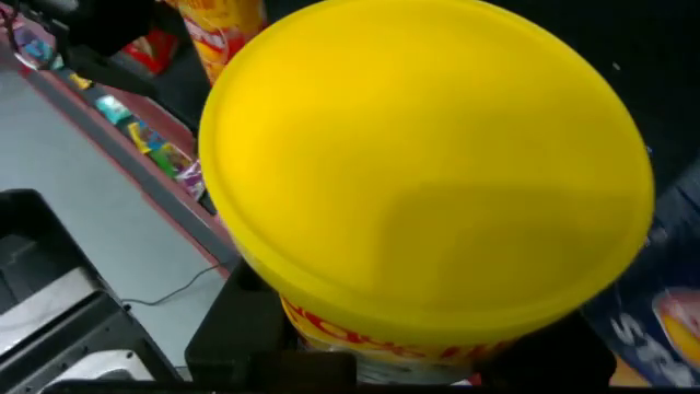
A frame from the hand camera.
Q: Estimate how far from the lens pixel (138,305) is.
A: Depth: 48.6 in.
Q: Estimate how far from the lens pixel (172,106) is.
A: Depth: 19.1 in.
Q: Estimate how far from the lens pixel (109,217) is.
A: Depth: 55.2 in.
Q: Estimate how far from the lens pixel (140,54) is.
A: Depth: 20.6 in.
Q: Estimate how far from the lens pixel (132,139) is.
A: Depth: 39.4 in.
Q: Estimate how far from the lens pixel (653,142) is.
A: Depth: 14.2 in.
